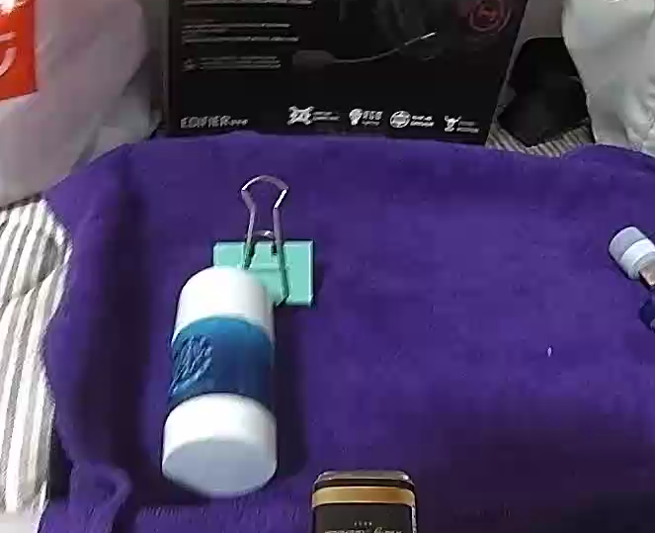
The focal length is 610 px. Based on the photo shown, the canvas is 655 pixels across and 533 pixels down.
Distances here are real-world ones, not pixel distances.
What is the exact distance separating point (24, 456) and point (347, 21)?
281 mm

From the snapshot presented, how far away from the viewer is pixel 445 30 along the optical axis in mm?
349

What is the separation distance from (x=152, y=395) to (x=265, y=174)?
132mm

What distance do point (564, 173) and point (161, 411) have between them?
254mm

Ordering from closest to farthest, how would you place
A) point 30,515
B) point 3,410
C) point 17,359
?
point 30,515
point 3,410
point 17,359

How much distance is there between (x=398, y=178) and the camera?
1.041ft

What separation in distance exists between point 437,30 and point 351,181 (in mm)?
121

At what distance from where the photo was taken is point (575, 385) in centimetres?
24.2

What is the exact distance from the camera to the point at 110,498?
14.2cm

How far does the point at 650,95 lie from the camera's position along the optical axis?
13.25 inches

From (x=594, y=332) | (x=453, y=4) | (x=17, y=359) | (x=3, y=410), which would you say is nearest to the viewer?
(x=3, y=410)

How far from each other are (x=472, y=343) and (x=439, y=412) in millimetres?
44

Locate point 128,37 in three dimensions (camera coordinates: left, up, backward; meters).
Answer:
(0.108, 0.133, -0.310)

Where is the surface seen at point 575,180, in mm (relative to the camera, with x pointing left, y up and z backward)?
(-141, 56, -333)

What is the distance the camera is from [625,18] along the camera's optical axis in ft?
1.153

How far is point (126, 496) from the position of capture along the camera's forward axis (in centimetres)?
14.6

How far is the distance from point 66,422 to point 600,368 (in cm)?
22.0

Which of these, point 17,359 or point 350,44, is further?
point 350,44

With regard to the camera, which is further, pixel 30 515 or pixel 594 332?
pixel 594 332

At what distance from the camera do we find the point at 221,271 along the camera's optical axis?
0.222 metres

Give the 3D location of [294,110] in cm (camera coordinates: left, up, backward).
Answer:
(2.1, 9.8, -37.1)

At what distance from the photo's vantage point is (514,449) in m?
0.213
